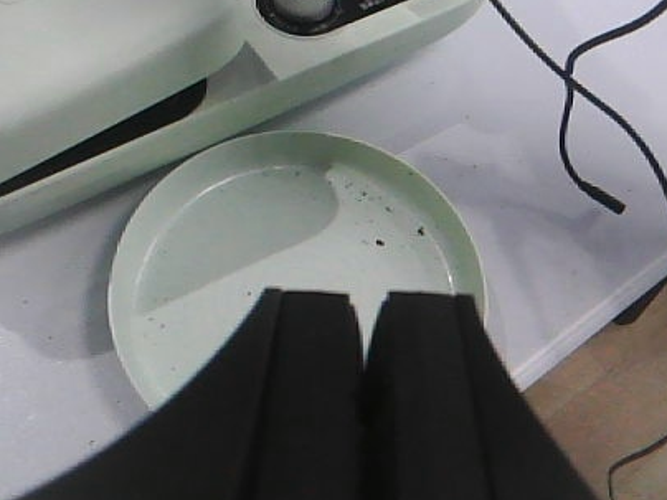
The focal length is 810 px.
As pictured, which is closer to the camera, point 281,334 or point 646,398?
point 281,334

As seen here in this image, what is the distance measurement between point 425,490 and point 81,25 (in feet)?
1.05

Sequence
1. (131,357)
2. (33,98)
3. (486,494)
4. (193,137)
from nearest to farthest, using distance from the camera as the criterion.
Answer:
(486,494) → (33,98) → (131,357) → (193,137)

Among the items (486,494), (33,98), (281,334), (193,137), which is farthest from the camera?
(193,137)

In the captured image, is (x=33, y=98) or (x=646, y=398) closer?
(x=33, y=98)

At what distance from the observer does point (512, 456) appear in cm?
8.2

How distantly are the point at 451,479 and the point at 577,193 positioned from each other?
1.382ft

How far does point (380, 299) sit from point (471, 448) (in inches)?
13.39

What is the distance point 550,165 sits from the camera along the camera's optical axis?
482 millimetres

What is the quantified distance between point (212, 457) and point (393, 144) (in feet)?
1.34

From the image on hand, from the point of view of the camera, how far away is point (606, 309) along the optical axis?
0.44 metres

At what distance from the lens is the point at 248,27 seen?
0.43 metres

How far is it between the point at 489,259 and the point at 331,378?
36.1 centimetres

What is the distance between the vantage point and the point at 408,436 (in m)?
0.08

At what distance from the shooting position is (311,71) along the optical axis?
1.396 ft

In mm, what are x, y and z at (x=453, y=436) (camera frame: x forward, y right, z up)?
(84, 12, -19)

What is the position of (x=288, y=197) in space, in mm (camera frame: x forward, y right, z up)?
(445, -25, 29)

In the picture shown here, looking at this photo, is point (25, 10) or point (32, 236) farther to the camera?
point (32, 236)

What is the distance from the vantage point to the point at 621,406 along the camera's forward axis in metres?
1.24

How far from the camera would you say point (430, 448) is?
0.08m

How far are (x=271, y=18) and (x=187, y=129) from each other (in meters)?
0.08

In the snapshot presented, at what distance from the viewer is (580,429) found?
1214mm

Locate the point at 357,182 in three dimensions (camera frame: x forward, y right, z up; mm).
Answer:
(454, 13, 38)
